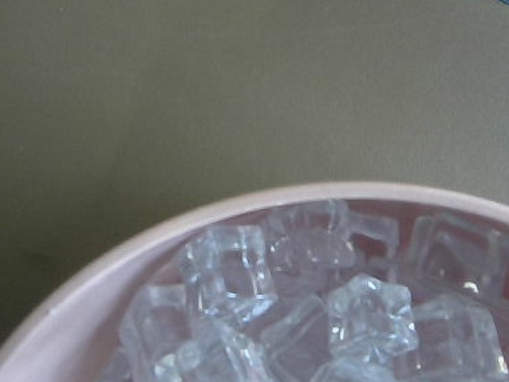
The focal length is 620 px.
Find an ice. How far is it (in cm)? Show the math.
Position in the image: (370, 315)
Endpoints: (330, 319), (413, 319)
Apparent span = 413 − 330 = 83 px
Physical span ≈ 2.3 cm
Distance = focal length × physical span ÷ apparent span = 620 × 2.3 ÷ 83 = 17.2 cm
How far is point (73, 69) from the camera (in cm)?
23.4
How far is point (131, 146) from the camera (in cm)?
23.5
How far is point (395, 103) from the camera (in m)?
0.230
